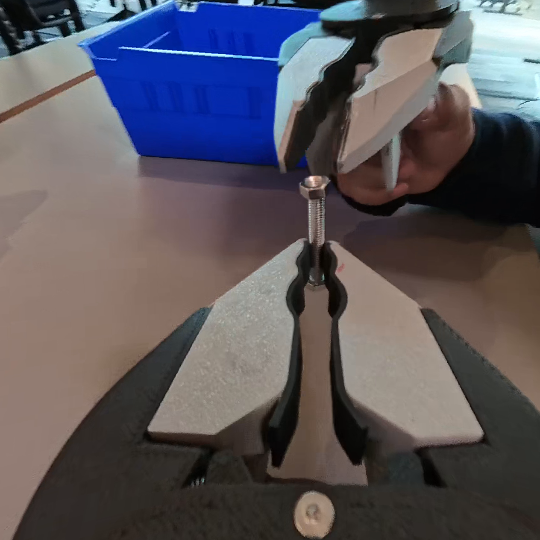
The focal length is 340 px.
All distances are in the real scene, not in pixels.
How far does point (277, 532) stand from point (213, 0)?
240.0 cm

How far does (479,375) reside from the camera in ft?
0.23

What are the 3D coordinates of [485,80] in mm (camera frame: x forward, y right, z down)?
(2703, 1848, -1596)

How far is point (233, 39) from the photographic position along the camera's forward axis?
1.509ft

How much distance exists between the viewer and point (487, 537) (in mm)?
43

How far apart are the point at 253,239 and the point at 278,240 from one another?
20 mm

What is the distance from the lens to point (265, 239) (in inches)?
11.29

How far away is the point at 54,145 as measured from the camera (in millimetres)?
413

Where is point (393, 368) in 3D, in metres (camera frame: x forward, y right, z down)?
(0.073, 0.028, 0.022)

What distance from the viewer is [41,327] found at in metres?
0.24

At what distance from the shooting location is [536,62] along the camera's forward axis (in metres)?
2.98

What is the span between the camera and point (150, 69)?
1.028 feet

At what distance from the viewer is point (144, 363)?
8.3 centimetres

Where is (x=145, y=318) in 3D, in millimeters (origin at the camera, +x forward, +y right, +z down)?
(237, -77, 33)
